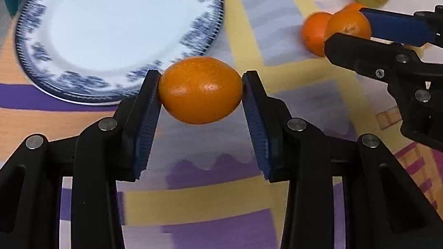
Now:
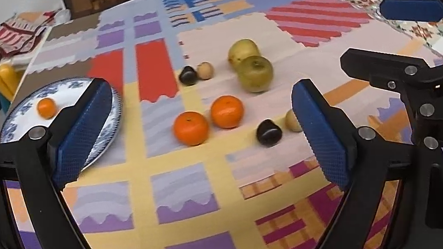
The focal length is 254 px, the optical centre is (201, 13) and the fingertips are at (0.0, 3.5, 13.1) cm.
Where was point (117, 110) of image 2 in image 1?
out of view
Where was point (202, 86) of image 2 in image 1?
out of view
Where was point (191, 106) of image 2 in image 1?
[305, 8]
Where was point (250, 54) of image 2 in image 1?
out of view
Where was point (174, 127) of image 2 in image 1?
[302, 30]
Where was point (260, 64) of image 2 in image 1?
out of view
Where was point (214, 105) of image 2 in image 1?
[342, 12]
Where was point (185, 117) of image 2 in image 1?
[320, 18]
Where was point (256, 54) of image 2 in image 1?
out of view
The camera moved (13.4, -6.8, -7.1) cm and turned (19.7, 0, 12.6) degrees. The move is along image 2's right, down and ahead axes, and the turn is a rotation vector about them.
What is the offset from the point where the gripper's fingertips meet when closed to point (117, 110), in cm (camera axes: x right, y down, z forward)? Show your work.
Same point in image 1: out of view, so can't triangulate
Estimated depth ≈ 31.7 cm
Right of the camera ≈ -11.6 cm
Down from the camera ≈ 13.4 cm
From the fingertips = (right, down, depth) − fingertips = (-11.6, 13.4, 31.7) − (0.0, 3.5, 13.1) = (-11.6, 9.9, 18.6) cm
Would the fingertips close on that exact spot? no
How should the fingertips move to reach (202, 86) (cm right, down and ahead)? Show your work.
Same point in image 1: out of view, so can't triangulate
Estimated depth ≈ 36.2 cm
Right of the camera ≈ 0.1 cm
Down from the camera ≈ 10.7 cm
From the fingertips = (right, down, depth) − fingertips = (0.1, 10.7, 36.2) − (0.0, 3.5, 13.1) = (0.1, 7.2, 23.1) cm
Would the fingertips close on that exact spot? no
